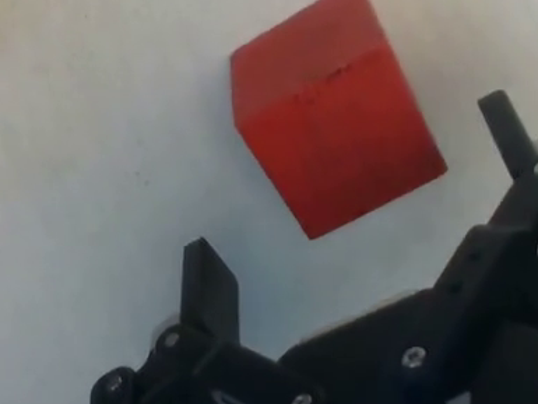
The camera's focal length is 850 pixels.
Query: open gripper how much for the cube @ [334, 108] (millimeters)?
Result: 47 millimeters
Query: Work out how long the cube @ [334, 108] is. Give it in millimeters.
Result: 67 millimeters
